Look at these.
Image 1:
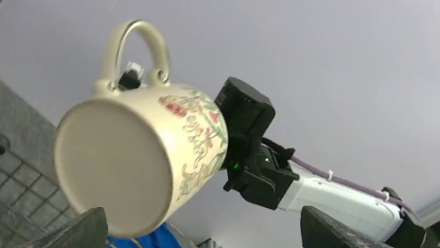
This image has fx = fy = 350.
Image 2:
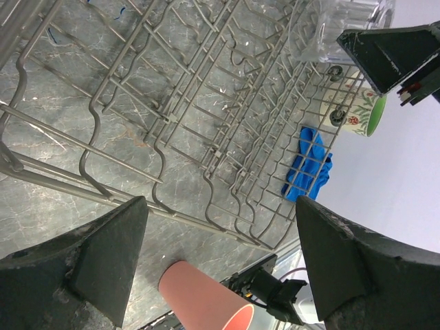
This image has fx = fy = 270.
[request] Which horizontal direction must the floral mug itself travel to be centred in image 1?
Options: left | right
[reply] right
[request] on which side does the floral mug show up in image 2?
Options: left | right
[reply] right
